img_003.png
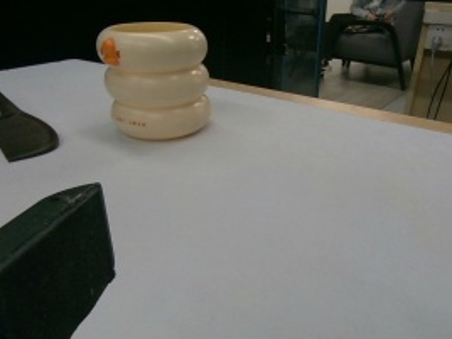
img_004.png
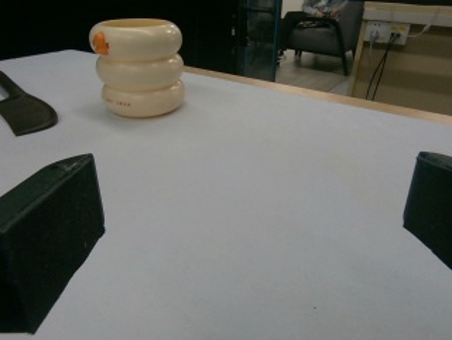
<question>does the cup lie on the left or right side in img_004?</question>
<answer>left</answer>
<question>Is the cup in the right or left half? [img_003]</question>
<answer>left</answer>
